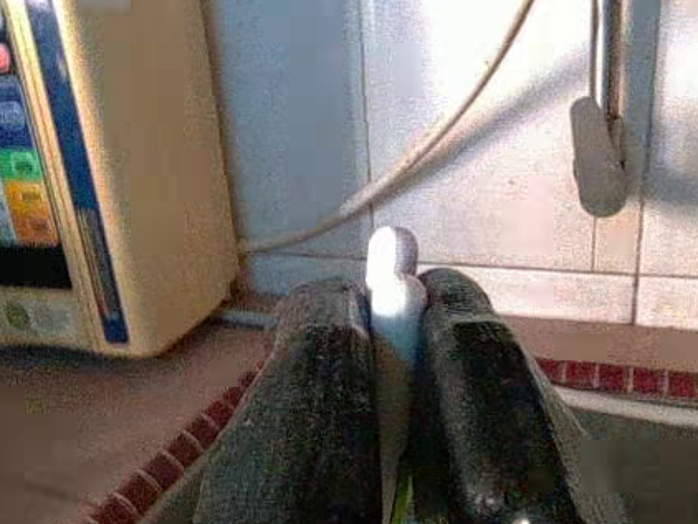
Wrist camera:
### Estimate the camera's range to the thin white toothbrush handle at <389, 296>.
8.4 centimeters

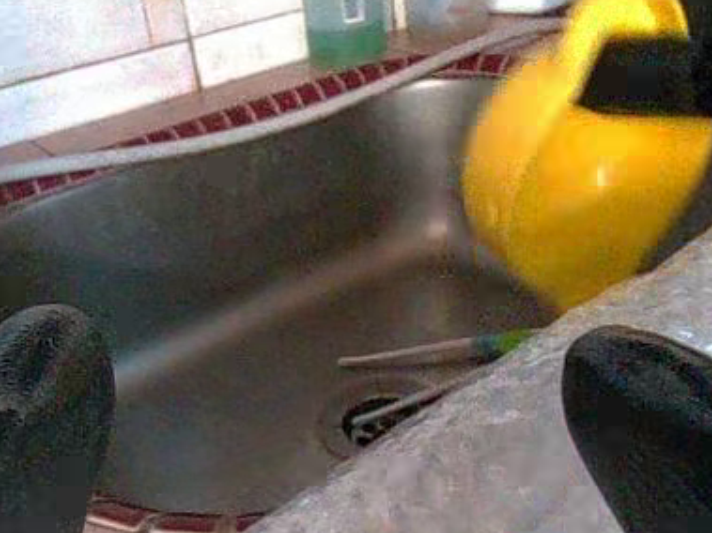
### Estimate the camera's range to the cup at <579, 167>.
29.2 centimeters

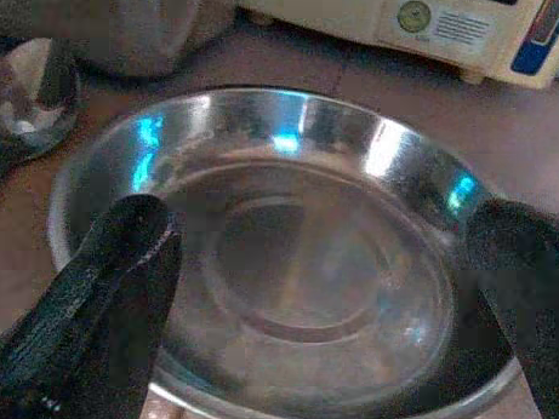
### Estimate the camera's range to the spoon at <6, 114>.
20.6 centimeters

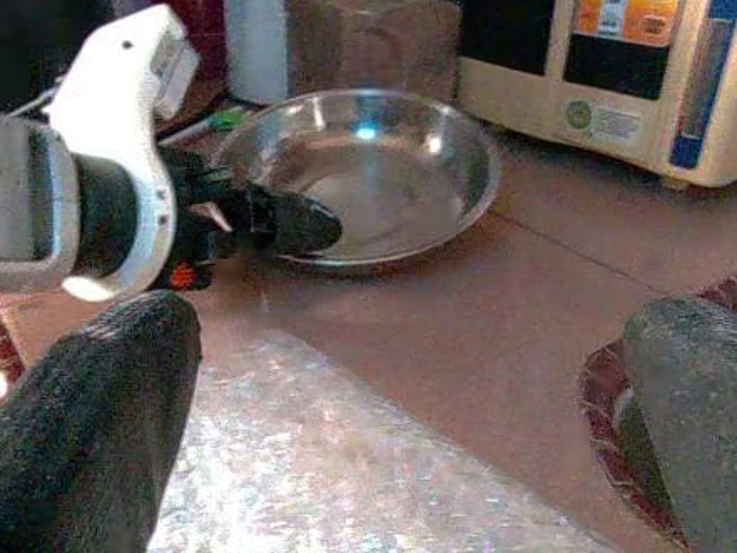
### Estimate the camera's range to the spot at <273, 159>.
41.7 centimeters

